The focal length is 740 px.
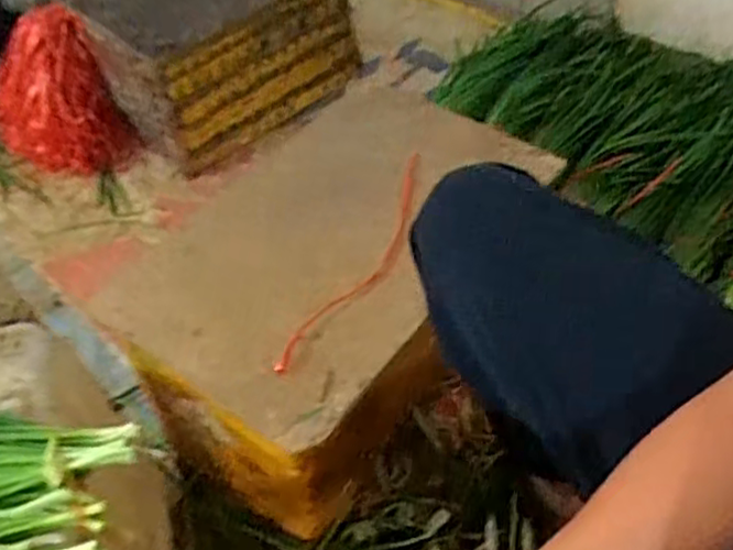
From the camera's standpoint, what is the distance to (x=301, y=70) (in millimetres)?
1318

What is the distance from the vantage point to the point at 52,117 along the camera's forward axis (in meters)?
1.243

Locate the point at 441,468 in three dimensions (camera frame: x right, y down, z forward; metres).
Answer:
(0.093, 0.239, 0.919)

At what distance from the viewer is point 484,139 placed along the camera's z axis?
86.4 cm

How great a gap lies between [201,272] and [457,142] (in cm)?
33.3

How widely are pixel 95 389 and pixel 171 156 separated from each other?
1.509 feet

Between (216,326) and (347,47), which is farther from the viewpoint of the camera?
(347,47)

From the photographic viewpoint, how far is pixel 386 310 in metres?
0.731

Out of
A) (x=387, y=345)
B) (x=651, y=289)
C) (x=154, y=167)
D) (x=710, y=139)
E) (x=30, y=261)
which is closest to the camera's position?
(x=651, y=289)

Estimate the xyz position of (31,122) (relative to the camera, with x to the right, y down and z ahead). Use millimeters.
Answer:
(-566, -257, 1244)

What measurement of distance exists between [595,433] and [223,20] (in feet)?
2.863

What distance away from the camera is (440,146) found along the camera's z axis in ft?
2.884

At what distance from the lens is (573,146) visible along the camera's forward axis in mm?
1102

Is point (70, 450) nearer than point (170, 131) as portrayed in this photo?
Yes

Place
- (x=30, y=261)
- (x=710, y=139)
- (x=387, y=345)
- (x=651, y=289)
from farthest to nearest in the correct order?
1. (x=30, y=261)
2. (x=710, y=139)
3. (x=387, y=345)
4. (x=651, y=289)

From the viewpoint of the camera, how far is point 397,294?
74.3 centimetres

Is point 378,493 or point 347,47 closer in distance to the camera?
point 378,493

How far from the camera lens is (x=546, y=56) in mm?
1205

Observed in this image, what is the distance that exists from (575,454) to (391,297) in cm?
24.0

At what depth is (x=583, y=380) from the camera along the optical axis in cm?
56.4

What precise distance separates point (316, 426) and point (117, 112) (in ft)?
2.811

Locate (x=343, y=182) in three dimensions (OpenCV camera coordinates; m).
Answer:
(-0.026, -0.106, 0.844)

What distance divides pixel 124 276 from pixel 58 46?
0.650 meters
